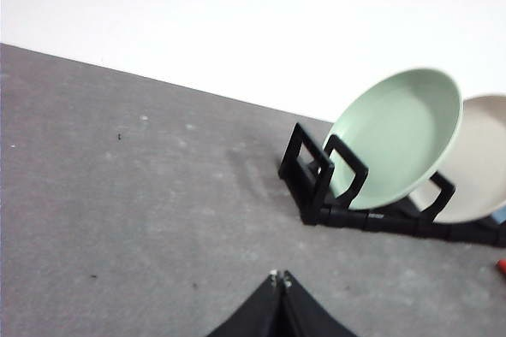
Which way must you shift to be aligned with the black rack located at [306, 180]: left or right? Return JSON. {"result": "right"}
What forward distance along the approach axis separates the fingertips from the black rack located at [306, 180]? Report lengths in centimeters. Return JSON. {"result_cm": 33.5}
